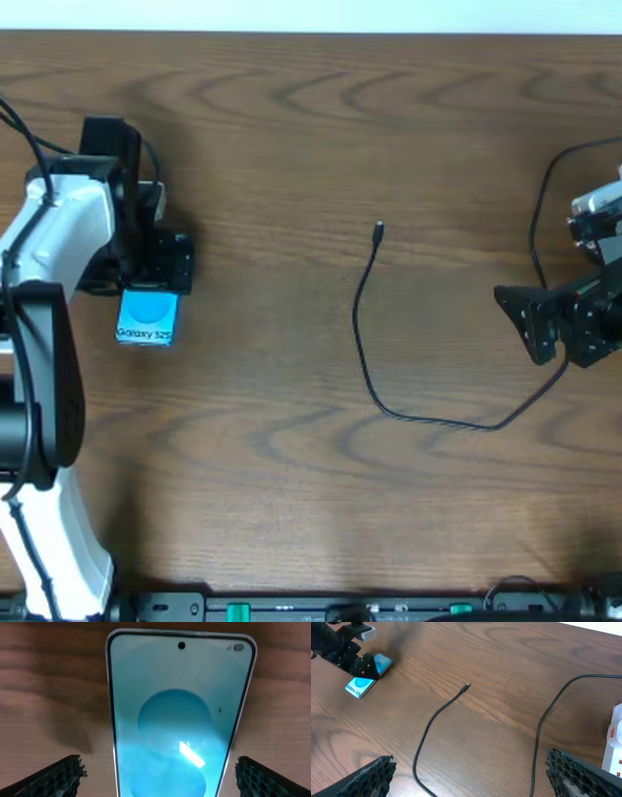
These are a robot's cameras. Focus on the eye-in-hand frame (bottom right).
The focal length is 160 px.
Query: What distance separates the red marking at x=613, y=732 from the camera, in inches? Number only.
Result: 10.8
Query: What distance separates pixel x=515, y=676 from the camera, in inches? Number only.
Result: 15.4
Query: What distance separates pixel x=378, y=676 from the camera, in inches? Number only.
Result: 16.6
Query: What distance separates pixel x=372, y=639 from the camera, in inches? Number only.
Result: 20.5
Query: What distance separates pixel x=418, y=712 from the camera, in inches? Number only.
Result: 15.3
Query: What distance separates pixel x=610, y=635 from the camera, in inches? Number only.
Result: 15.8
